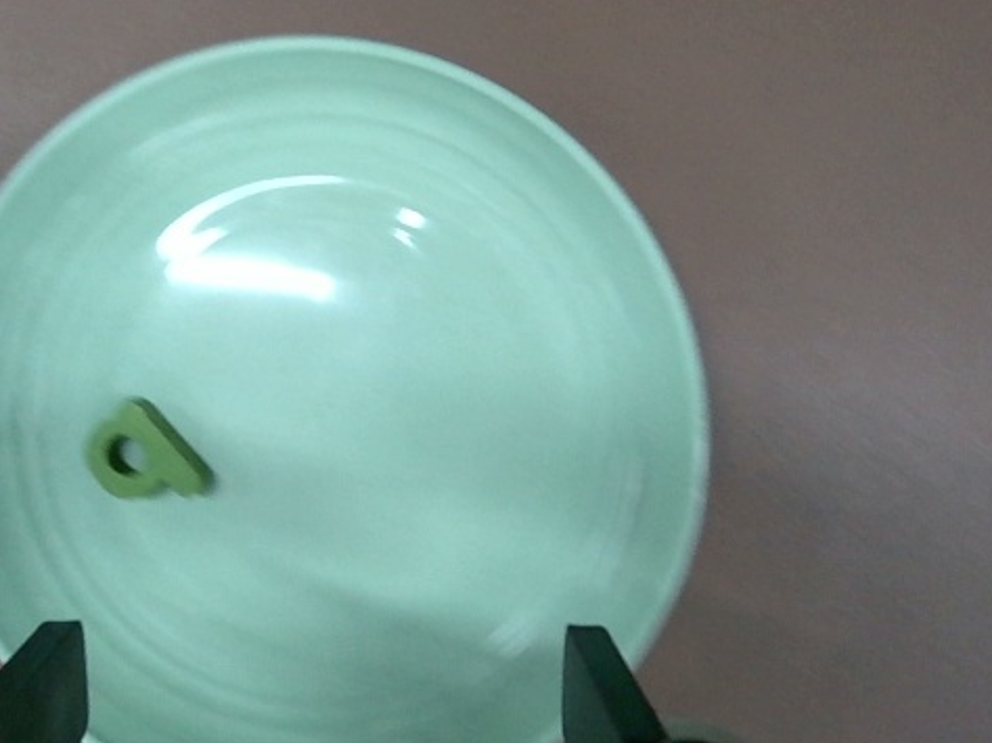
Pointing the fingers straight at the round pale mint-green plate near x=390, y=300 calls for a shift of 1.4 centimeters to the right and 7.4 centimeters up.
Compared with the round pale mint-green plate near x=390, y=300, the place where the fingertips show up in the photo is lower.
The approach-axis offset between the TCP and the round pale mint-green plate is 6.5 centimeters.
